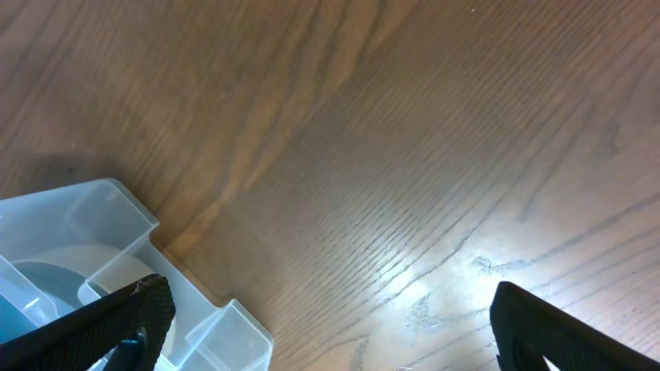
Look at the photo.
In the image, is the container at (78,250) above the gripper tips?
Yes.
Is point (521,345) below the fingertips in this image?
Yes.
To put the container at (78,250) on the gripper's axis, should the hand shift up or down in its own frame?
Down.
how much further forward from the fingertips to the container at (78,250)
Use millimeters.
166 millimeters.
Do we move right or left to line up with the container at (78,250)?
Left.
